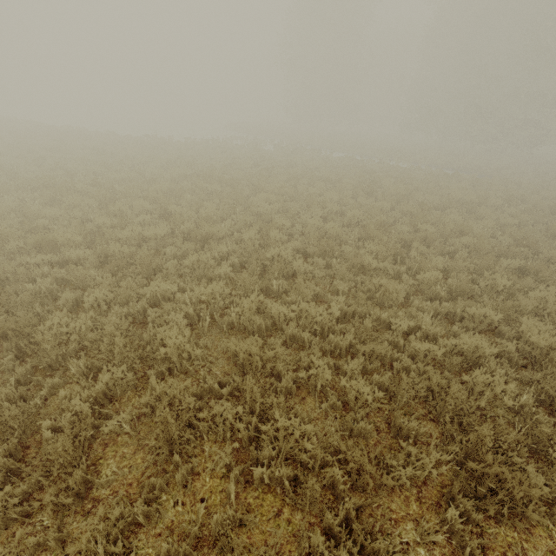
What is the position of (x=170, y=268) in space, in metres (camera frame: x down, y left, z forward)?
(-0.20, 2.40, 6.21)

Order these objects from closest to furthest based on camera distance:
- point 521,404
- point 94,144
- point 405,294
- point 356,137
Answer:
point 521,404 < point 405,294 < point 94,144 < point 356,137

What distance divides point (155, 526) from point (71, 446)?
128cm

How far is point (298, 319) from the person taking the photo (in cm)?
525

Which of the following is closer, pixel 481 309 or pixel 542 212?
pixel 481 309

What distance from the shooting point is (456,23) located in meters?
29.0

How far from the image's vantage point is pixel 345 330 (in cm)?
499

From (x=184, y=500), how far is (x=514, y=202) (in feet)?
54.6

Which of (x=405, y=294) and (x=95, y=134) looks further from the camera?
(x=95, y=134)

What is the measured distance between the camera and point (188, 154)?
60.9 feet

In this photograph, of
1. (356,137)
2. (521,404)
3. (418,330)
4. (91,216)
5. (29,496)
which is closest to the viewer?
(29,496)

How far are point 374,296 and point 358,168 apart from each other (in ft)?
46.8

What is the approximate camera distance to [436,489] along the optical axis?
3.22 m

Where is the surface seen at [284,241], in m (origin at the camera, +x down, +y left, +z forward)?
(-1.09, -0.19, 8.17)

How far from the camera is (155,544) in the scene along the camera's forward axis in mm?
2672

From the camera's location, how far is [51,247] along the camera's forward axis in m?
6.80

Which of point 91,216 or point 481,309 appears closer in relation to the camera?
point 481,309

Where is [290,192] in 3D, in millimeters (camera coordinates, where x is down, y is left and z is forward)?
(-3641, -536, 11828)
